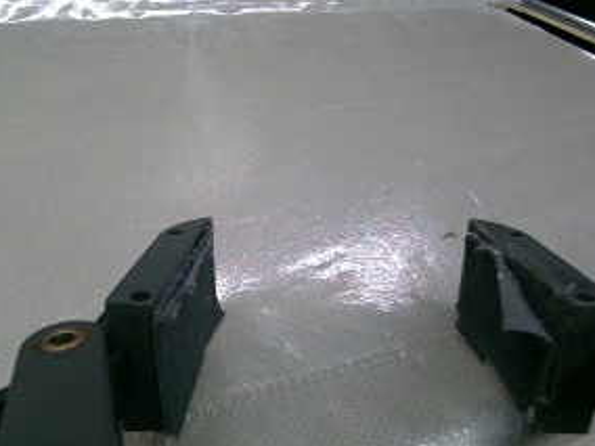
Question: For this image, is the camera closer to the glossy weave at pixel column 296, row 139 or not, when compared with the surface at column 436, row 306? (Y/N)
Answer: N

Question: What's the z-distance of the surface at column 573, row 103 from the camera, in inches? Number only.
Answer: 10.5

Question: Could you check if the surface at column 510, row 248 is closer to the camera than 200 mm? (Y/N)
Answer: Y

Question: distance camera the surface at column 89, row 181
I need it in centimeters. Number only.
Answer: 18.2

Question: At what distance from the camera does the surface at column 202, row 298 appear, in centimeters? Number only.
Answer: 9.2

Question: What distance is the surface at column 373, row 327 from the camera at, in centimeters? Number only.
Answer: 11.8

